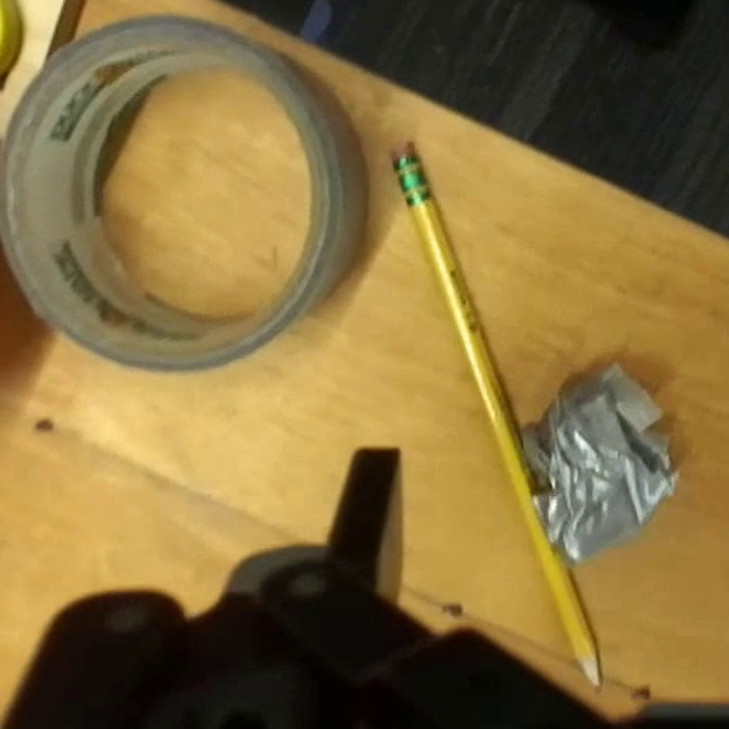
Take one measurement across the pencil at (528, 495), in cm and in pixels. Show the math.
Actual span ~ 18.2 cm
Endpoints: (401, 148), (599, 686)
Span in the image = sqrt((599 - 401)**2 + (686 - 148)**2) = 573 px
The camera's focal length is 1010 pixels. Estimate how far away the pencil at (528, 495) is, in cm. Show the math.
Depth = focal length * actual span / span in the image = 1010 * 18.2 / 573 = 32.1 cm
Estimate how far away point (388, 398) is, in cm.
31.8
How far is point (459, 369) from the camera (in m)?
0.315
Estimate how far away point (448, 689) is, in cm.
9.1
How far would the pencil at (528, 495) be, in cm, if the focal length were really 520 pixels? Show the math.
Depth = focal length * actual span / span in the image = 520 * 18.2 / 573 = 16.5 cm
